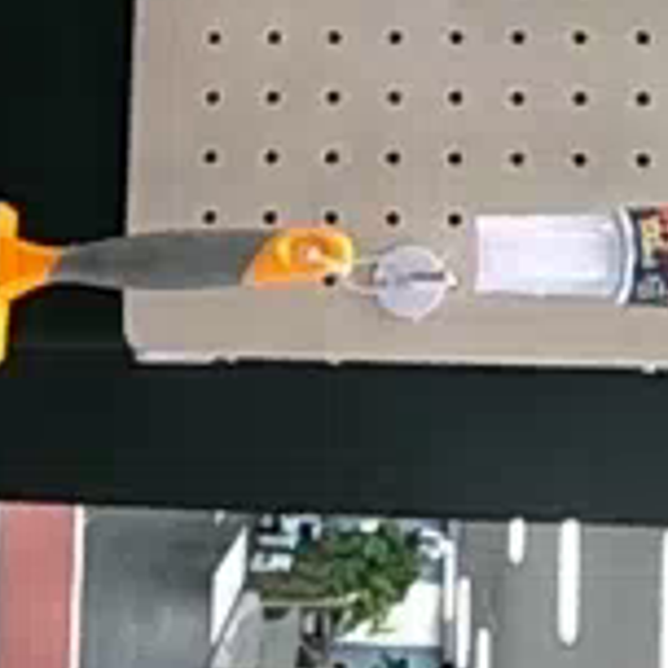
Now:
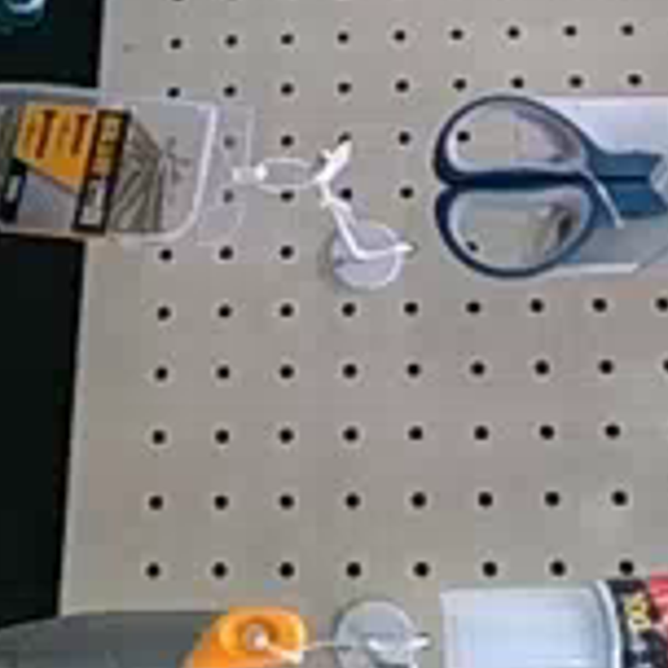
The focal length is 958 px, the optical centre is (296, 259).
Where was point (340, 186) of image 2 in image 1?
out of view
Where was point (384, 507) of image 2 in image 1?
[423, 164]
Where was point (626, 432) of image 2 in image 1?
[655, 100]
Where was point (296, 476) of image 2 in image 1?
[341, 134]
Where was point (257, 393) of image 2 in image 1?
[306, 57]
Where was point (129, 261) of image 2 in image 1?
out of view
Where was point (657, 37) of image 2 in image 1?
out of view
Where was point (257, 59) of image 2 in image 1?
out of view
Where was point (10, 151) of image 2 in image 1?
out of view
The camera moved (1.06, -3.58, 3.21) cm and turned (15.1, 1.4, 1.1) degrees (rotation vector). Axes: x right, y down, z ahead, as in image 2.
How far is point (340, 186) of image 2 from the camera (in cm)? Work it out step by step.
Same point in image 1: out of view, so can't triangulate
Depth ≈ 47.1 cm
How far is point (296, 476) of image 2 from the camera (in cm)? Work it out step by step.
Same point in image 1: (341, 134)
Lens distortion: small
Without the rotation = (341, 134) rotated by (-15.1, -1.4, -1.1) degrees = (317, 387)
Shift in y = 387 - 476 = -89 px
Pixels from centre = 387 - 259 = 128 px
Depth = (focal length * move down - pixels from centre * move ahead) / shift = (958 * (-3.58) - 128 * 3.21) / (-89) = (-3429.64 - 410.88) / (-89) = -3840.52 / (-89) = 43.2 cm
